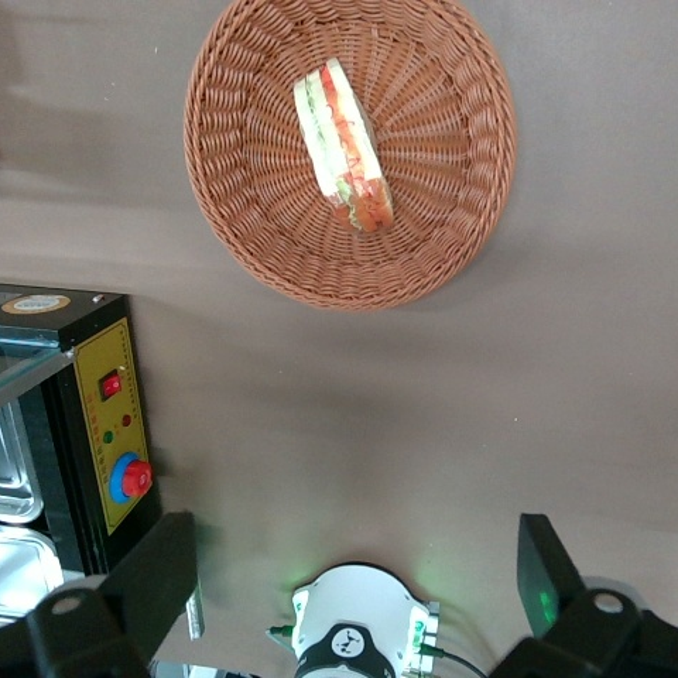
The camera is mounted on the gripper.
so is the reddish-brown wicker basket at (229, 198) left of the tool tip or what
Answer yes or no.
Yes.
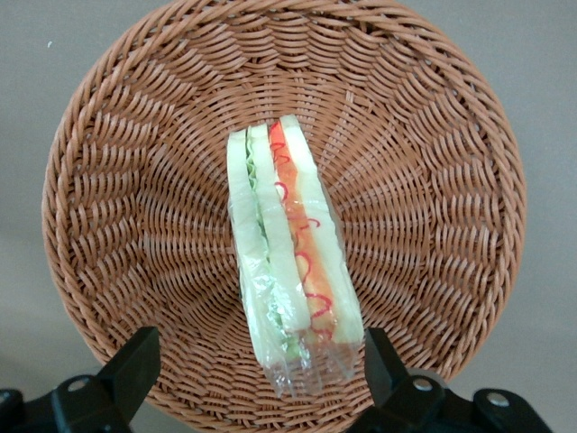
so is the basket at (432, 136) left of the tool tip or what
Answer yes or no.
No.
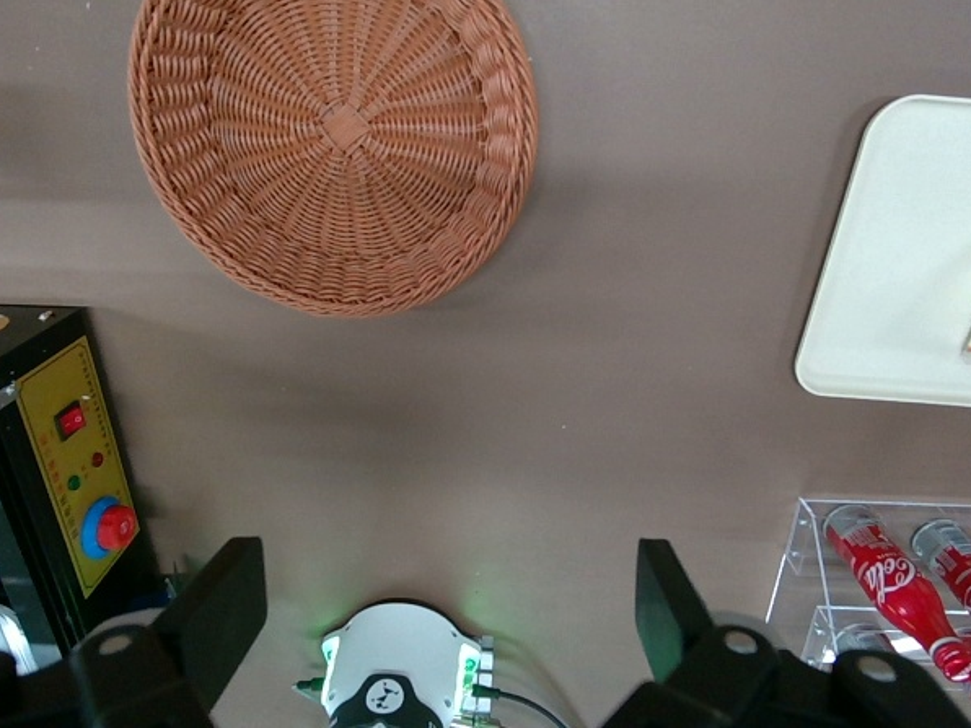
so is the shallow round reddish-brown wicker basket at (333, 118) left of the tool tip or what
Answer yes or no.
Yes.
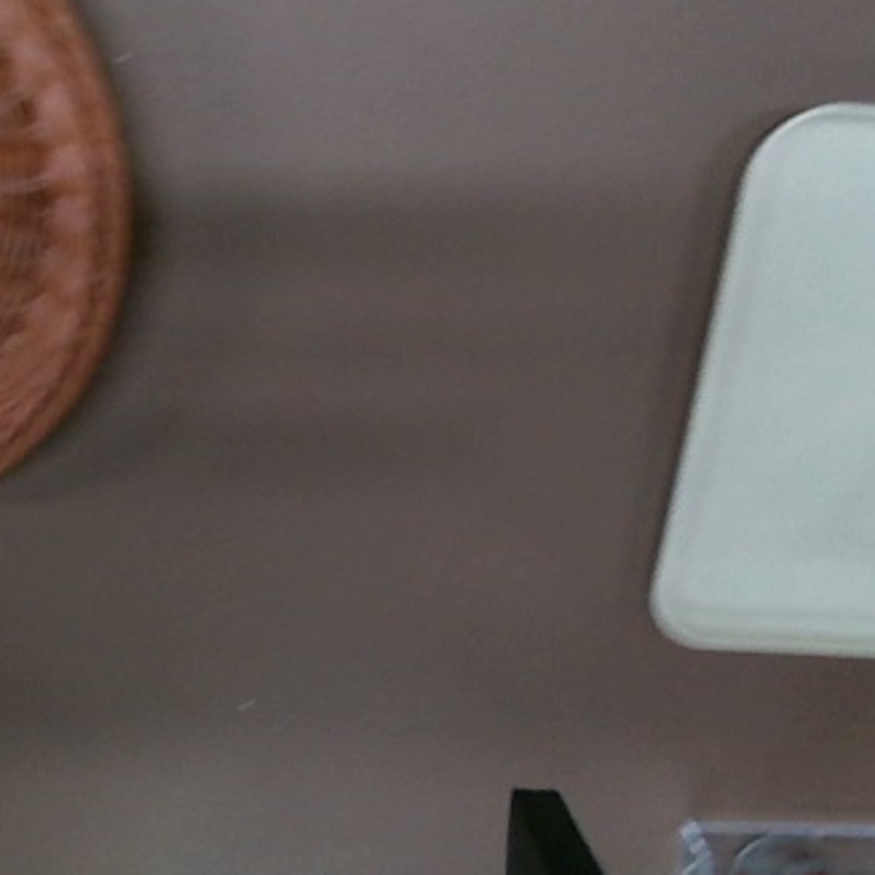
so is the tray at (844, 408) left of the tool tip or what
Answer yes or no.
No.
